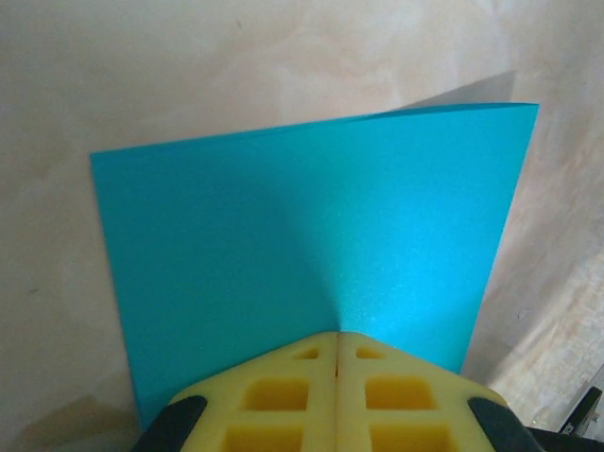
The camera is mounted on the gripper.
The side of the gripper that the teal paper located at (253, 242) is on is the left.
